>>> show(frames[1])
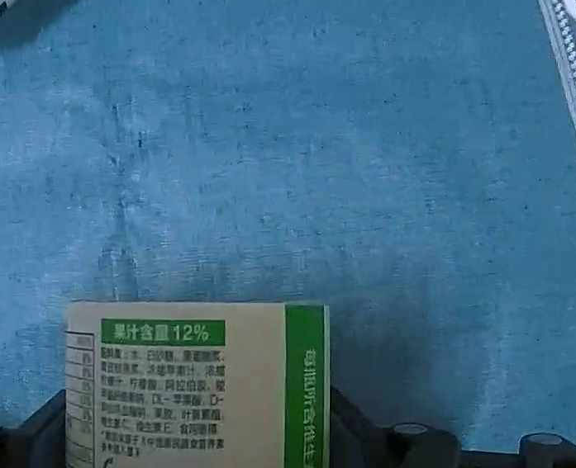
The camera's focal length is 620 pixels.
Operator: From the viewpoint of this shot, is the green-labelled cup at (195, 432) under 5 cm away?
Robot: no
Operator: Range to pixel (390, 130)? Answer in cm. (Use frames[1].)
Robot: 19.7 cm
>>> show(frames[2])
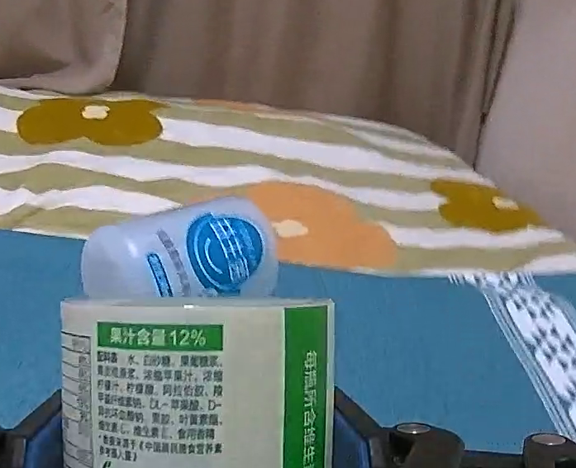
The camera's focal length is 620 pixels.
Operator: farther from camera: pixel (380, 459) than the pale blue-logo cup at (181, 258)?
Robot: no
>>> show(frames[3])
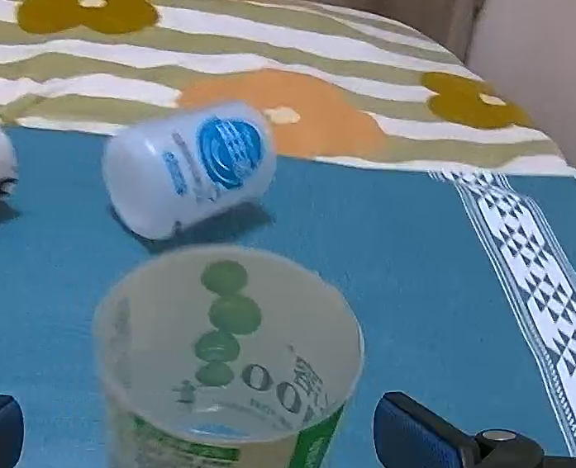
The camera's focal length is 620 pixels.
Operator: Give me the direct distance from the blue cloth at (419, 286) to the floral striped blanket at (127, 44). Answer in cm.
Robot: 76.2 cm
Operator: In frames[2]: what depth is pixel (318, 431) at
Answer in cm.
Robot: 11.0 cm
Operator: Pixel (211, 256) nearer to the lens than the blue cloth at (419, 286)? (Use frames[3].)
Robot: yes
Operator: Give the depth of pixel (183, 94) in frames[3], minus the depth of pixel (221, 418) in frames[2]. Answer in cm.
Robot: 75.4 cm
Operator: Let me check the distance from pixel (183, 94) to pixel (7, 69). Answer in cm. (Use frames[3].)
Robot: 27.5 cm
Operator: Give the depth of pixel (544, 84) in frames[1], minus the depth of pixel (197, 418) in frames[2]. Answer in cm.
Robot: 11.3 cm
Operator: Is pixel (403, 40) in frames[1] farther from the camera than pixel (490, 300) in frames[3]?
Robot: no
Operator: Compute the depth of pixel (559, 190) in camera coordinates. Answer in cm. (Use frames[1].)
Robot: 20.8 cm
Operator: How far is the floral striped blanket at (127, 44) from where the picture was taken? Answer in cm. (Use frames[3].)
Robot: 94.0 cm
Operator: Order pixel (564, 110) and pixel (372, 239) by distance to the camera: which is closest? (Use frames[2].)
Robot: pixel (372, 239)
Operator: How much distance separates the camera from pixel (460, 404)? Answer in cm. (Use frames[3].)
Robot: 27.7 cm
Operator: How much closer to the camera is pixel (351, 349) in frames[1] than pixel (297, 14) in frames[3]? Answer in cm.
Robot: 96.7 cm
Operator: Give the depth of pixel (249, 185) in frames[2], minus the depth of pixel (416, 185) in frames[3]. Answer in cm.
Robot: 50.2 cm
